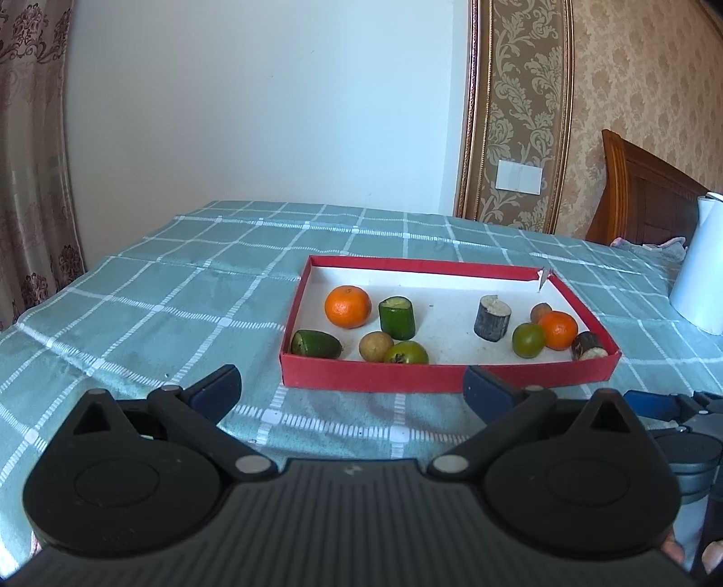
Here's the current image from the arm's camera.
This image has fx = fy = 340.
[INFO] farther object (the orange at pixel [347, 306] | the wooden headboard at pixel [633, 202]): The wooden headboard.
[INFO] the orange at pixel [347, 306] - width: 4.4cm.
